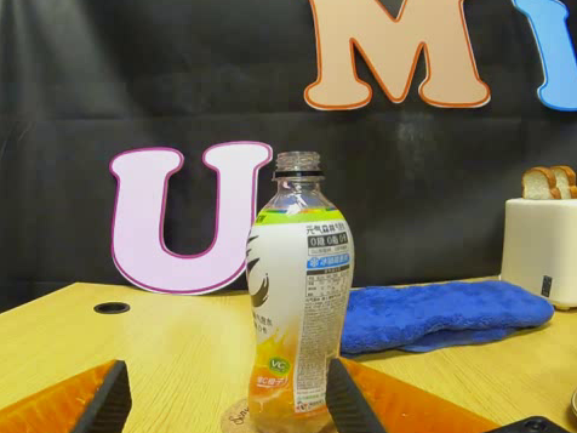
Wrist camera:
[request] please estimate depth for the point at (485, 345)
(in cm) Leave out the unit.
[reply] 35.5
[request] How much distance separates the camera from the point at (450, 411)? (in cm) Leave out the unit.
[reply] 10.1
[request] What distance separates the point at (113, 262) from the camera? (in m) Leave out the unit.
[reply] 0.643
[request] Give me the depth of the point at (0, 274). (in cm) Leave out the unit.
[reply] 57.5
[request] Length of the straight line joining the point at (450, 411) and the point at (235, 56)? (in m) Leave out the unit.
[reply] 0.644
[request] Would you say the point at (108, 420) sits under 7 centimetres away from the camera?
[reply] No.
